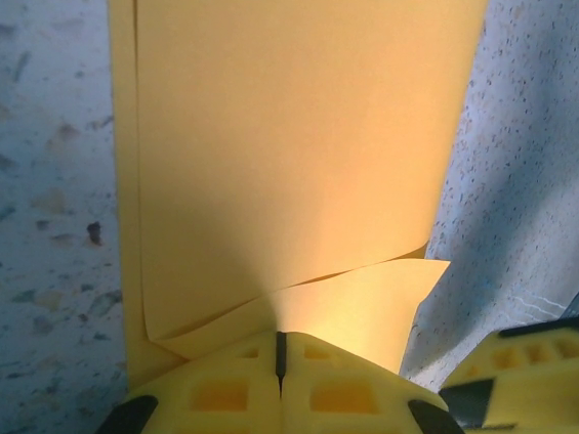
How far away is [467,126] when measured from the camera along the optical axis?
0.434 ft

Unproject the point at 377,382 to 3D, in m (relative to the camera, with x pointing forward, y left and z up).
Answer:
(0.069, -0.015, -0.028)

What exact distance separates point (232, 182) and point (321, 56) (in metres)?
0.029

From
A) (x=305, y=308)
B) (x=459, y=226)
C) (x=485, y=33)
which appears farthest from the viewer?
(x=459, y=226)

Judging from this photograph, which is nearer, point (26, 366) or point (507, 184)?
point (26, 366)

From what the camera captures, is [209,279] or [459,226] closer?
[209,279]

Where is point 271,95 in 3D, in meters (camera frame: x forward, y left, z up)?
(0.070, 0.003, 0.021)

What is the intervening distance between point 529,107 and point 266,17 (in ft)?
0.487

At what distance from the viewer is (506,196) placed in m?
0.184

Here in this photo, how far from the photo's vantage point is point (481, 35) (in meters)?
0.119

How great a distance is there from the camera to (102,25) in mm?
49

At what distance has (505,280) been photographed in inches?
9.13

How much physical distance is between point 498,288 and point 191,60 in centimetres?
22.2

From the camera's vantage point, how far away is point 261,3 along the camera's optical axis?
62mm

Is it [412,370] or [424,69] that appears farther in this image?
[412,370]

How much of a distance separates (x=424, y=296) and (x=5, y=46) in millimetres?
140

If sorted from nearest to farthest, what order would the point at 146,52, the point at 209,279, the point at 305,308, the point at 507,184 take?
1. the point at 146,52
2. the point at 209,279
3. the point at 305,308
4. the point at 507,184

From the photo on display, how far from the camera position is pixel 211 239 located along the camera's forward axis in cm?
7.1

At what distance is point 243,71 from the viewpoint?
64 mm

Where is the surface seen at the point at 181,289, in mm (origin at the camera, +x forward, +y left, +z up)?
(70, 19, -13)

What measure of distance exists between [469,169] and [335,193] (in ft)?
0.255

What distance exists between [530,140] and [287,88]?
157 millimetres

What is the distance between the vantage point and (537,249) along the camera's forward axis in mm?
263
